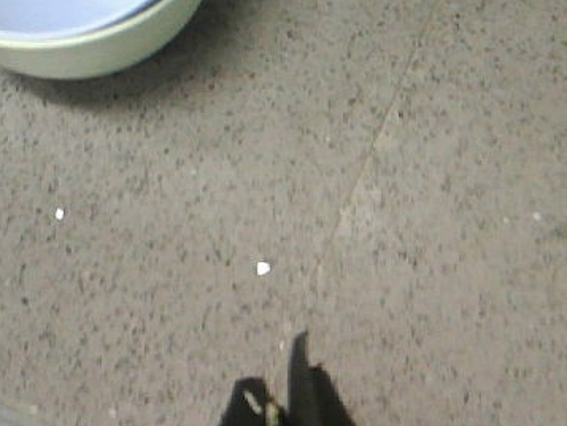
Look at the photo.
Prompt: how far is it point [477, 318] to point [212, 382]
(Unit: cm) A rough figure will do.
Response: About 10 cm, straight-line.

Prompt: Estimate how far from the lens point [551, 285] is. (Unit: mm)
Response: 295 mm.

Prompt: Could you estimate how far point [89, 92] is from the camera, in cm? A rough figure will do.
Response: Roughly 34 cm.

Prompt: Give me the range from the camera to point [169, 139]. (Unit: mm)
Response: Approximately 332 mm.

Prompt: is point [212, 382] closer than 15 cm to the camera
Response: No.

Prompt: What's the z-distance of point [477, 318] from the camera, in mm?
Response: I'd say 291 mm.

